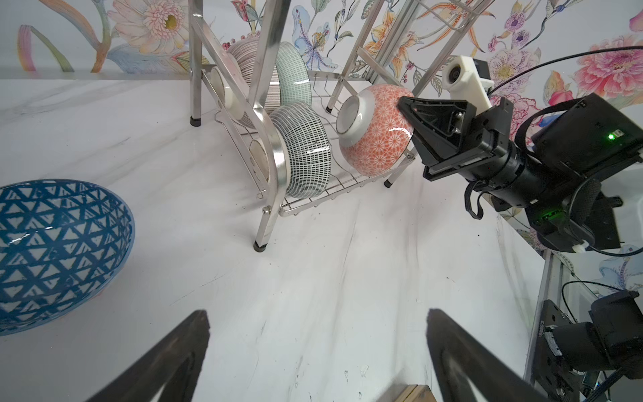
According to the wrist camera, the black-and-white floral bowl at (x=308, y=151) sits relative to the claw's center line at 2 centimetres up.
The gap between the jaw tips and the blue lattice bowl at (x=59, y=250) is about 27 centimetres.
Projected onto the approach axis, the distance from the fingertips to the black-and-white floral bowl at (x=308, y=151) comes to 17 centimetres.
